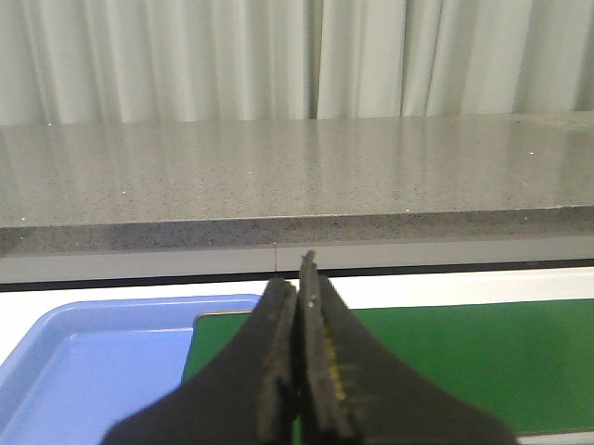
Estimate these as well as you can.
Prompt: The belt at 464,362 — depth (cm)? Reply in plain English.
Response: The belt at 464,362 is at a depth of 37.4 cm.

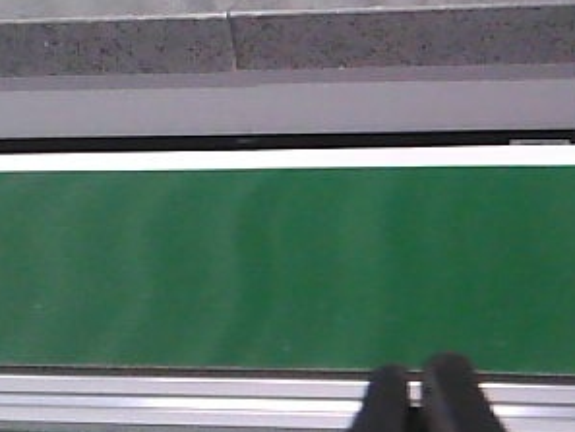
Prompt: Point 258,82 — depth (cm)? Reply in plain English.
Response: Point 258,82 is at a depth of 58.1 cm.

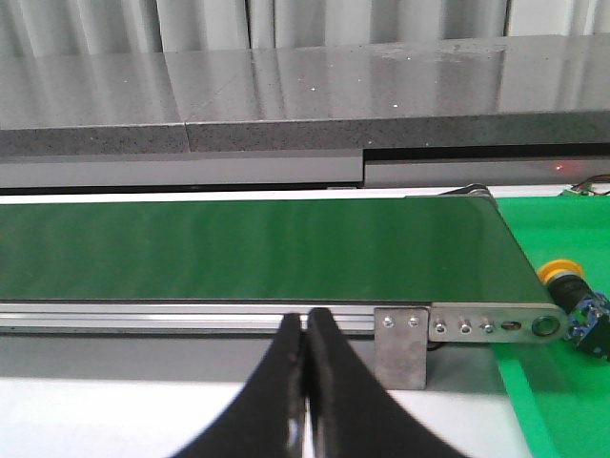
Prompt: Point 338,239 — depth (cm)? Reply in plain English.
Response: Point 338,239 is at a depth of 34.7 cm.

